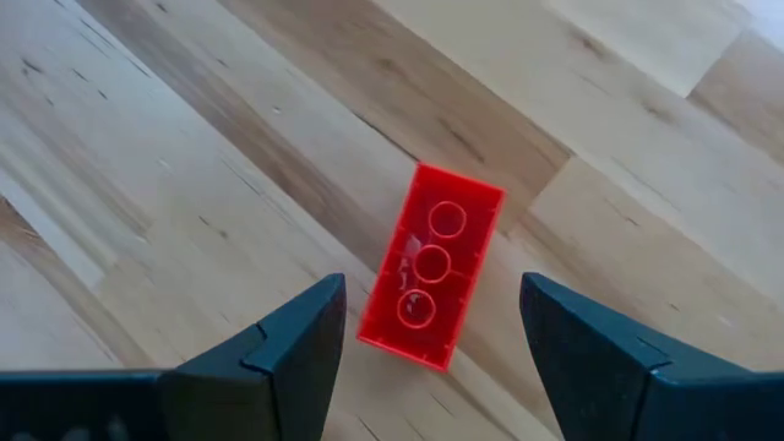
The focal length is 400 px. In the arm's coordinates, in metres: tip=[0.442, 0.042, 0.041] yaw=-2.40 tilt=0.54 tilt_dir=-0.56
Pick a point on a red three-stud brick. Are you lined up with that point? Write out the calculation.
Red three-stud brick: at (431, 266)
Spot straight below the gripper: (443, 288)
Offset right in the image ~ -0.003 m
Offset up in the image ~ 0.007 m
Image right, in the arm's axes = (cos(yaw), sin(yaw)) = (cos(-2.40), sin(-2.40)) = (-0.737, -0.675)
Image up, in the arm's axes = (-sin(yaw), cos(yaw)) = (0.675, -0.737)
Move = offset right * image right + offset up * image up = -0.003 * (-0.737, -0.675) + 0.007 * (0.675, -0.737) = (0.007, -0.003) m
Goal = tip + move = (0.442, 0.042) + (0.007, -0.003) = (0.449, 0.039) m
Length of the move = sqrt(0.007**2 + (-0.003)**2) = 0.008 m
Lined up (within 0.02 m)? 0.008 < 0.02, so yes
